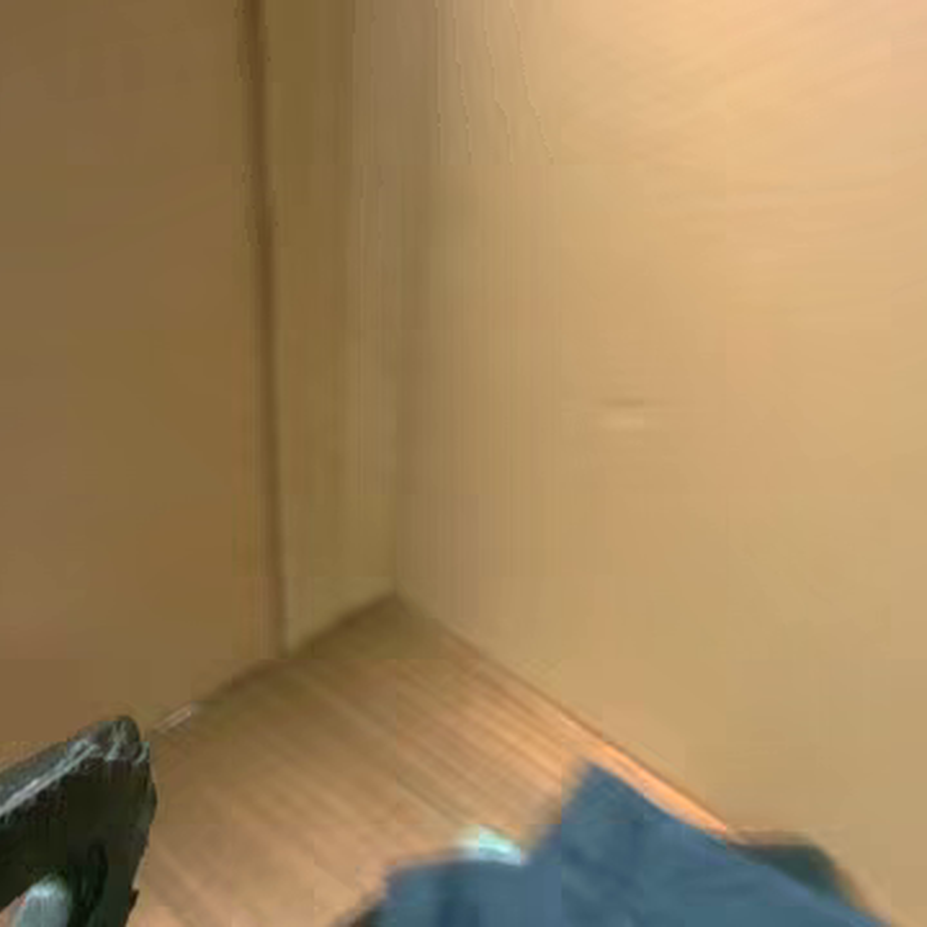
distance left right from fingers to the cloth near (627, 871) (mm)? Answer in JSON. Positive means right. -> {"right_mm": 33}
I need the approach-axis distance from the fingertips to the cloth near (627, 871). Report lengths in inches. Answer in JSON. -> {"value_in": 8.7}
